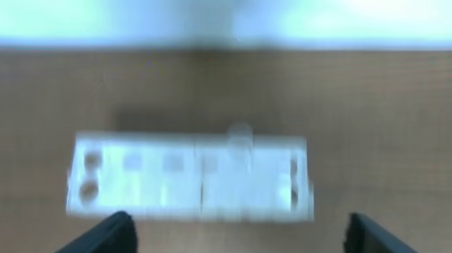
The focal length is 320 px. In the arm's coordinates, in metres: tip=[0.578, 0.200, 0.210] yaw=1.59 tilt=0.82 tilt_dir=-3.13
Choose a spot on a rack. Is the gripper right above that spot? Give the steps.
Rack: at (189, 175)
Spot straight below the gripper: (237, 238)
Error right in the picture ~ -0.036 m
Error up in the picture ~ 0.043 m
Picture right, in the arm's axes = (cos(yaw), sin(yaw)) = (cos(1.59), sin(1.59)) = (-0.019, 1.000)
Picture up, in the arm's axes = (-sin(yaw), cos(yaw)) = (-1.000, -0.019)
Move = error right * picture right + error up * picture up = -0.036 * (-0.019, 1.000) + 0.043 * (-1.000, -0.019) = (-0.042, -0.037) m
Target = tip + move = (0.578, 0.200) + (-0.042, -0.037) = (0.536, 0.163) m
Length of the move = sqrt((-0.042)**2 + (-0.037)**2) = 0.056 m
Lined up (within 0.02 m)? 0.056 >= 0.02, so no
